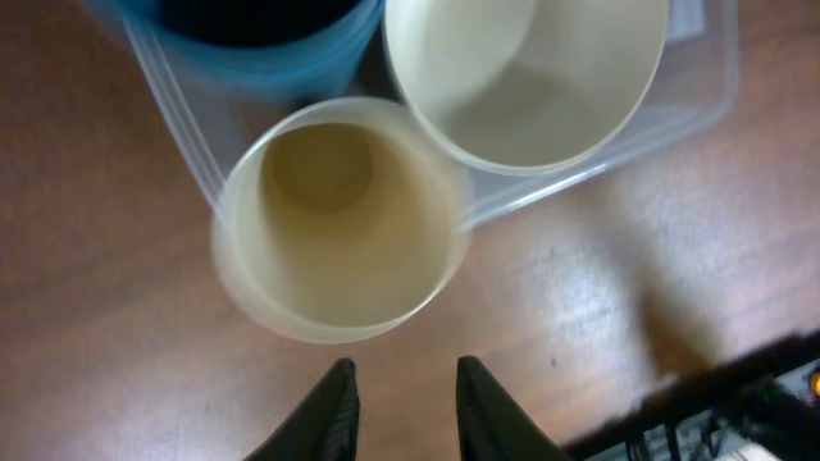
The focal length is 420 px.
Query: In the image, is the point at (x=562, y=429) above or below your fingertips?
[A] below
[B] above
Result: [A]
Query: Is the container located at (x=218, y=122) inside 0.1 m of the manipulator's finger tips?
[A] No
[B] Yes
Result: [A]
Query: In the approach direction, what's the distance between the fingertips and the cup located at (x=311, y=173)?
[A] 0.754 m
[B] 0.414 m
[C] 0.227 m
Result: [C]
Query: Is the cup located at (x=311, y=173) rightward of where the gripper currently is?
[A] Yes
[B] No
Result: [B]
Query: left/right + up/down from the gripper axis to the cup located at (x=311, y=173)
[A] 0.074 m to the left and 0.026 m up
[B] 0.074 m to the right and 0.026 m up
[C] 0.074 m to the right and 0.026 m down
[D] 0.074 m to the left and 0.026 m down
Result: [D]
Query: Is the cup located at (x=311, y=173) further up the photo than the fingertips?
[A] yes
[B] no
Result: [A]
